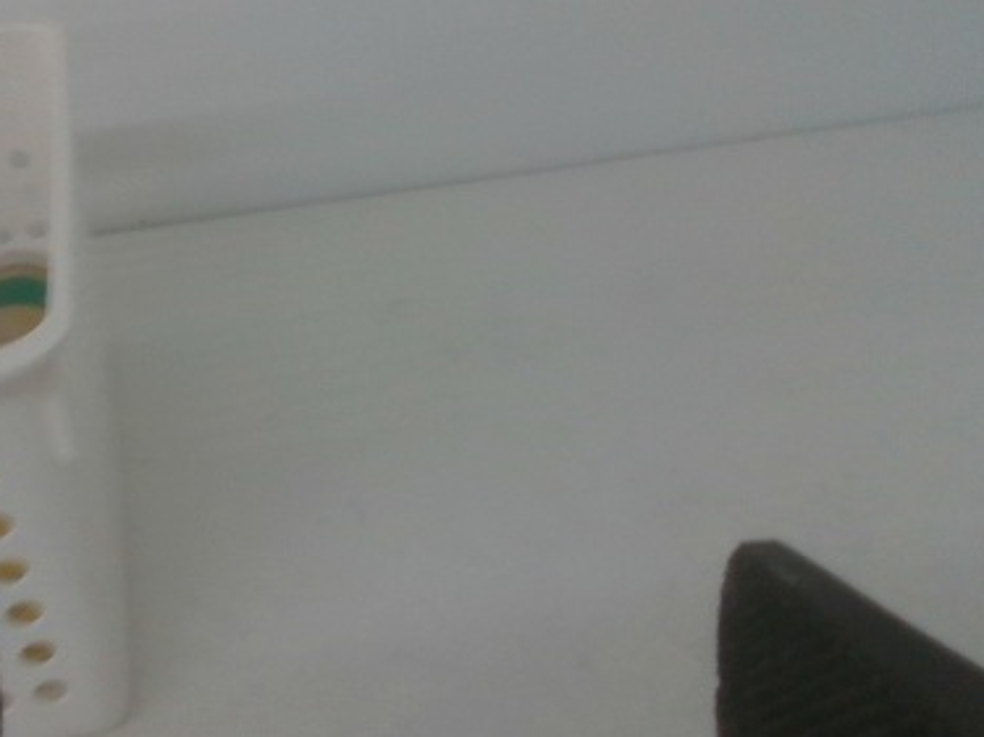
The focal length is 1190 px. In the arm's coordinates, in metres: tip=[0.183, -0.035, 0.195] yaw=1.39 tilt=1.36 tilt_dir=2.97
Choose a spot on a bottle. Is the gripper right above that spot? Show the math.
Bottle: at (9, 318)
Where the gripper would land: below the image
Offset right in the image ≈ -0.115 m
Offset up in the image ≈ 0.262 m
Image right, in the arm's axes = (cos(yaw), sin(yaw)) = (cos(1.39), sin(1.39)) = (0.180, 0.984)
Image up, in the arm's axes = (-sin(yaw), cos(yaw)) = (-0.984, 0.180)
Move = offset right × image right + offset up × image up = -0.115 × (0.180, 0.984) + 0.262 × (-0.984, 0.180) = (-0.279, -0.066) m
Goal = tip + move = (0.183, -0.035) + (-0.279, -0.066) = (-0.096, -0.101) m
Distance to move = √((-0.279)² + (-0.066)²) = 0.287 m
Lined up (within 0.02 m)? 0.287 ≥ 0.02, so no
